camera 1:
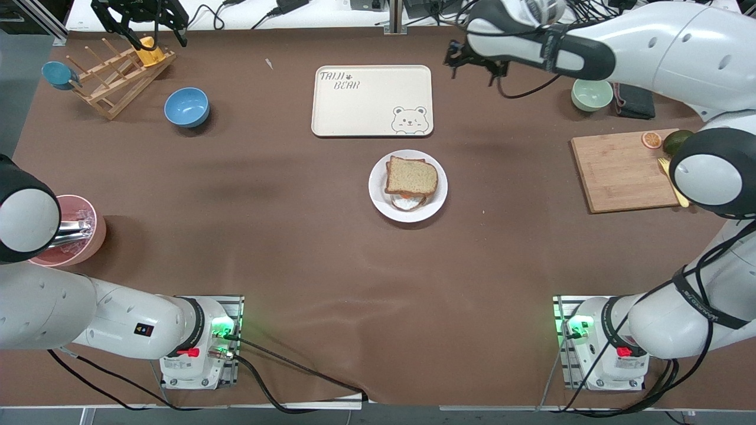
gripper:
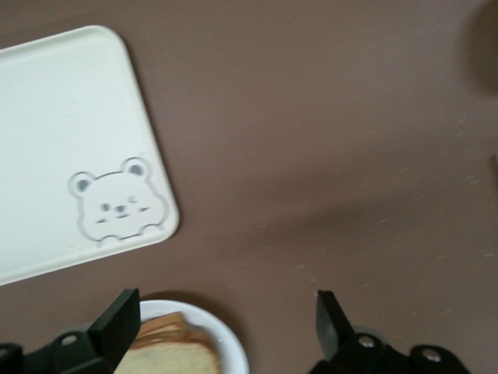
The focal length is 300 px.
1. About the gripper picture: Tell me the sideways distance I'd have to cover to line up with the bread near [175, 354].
7.8 cm to the left
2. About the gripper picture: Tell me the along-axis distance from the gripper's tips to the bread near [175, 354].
About 17.8 cm
